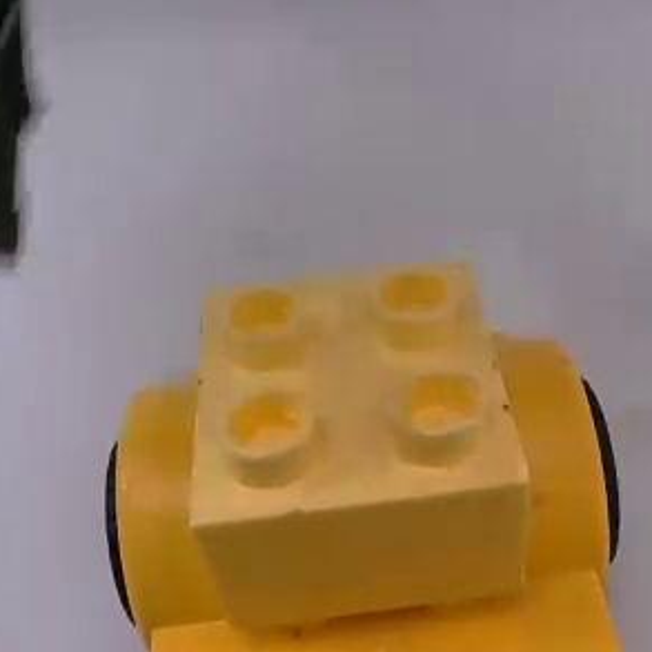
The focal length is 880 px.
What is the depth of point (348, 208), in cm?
18.3
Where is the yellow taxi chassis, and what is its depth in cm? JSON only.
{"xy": [379, 650], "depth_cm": 9.3}
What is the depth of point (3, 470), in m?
0.14
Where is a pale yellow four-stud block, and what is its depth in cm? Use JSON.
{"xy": [361, 541], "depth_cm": 8.5}
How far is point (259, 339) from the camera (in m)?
0.09
